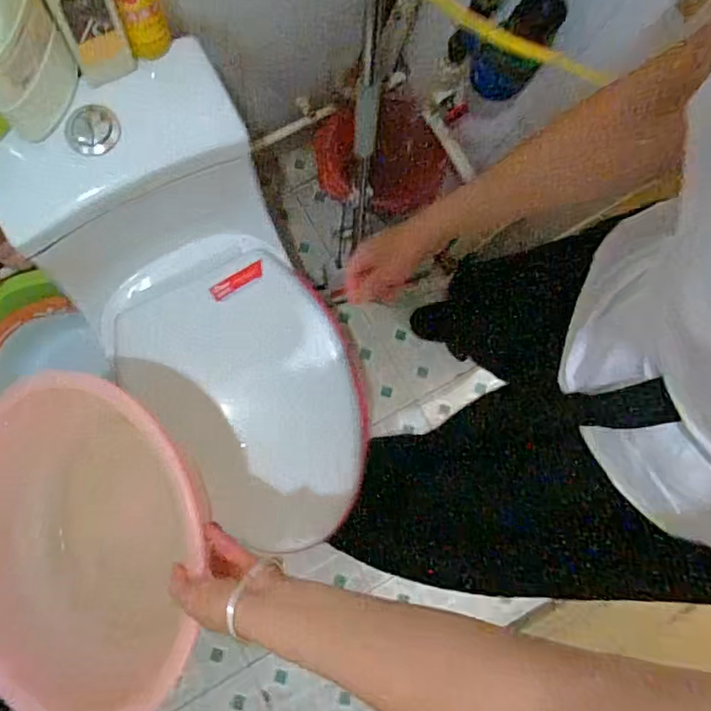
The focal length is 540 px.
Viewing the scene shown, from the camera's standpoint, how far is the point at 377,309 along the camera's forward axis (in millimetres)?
1316

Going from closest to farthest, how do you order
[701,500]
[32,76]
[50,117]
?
[701,500], [32,76], [50,117]

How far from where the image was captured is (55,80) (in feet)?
1.896

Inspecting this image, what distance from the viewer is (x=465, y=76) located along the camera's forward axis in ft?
3.125

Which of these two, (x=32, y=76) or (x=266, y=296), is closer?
(x=32, y=76)

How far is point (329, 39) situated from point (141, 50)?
44.9cm

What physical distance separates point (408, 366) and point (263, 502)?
1.957 feet

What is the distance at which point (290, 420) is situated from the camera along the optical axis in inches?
35.41

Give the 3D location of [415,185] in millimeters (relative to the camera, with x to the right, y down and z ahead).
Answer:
(116, -357, 1121)

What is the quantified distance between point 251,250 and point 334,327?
18.9 centimetres

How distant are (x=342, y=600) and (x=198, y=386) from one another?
1.650ft

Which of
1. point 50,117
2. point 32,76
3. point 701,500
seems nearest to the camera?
point 701,500

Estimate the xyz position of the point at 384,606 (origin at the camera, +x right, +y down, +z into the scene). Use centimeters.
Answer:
(1.6, 18.1, 42.9)

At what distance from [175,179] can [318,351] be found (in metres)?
0.364

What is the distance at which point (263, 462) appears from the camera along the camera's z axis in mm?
873

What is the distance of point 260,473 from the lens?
0.869 meters

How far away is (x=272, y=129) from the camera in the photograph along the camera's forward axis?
44.12 inches

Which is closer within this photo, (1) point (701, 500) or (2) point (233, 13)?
(1) point (701, 500)

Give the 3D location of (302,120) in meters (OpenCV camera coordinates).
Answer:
(-0.124, -0.522, 1.142)

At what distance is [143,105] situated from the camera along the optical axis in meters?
0.665

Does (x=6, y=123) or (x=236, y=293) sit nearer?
(x=6, y=123)

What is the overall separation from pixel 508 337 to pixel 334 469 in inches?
14.85

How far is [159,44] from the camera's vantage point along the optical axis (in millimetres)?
636
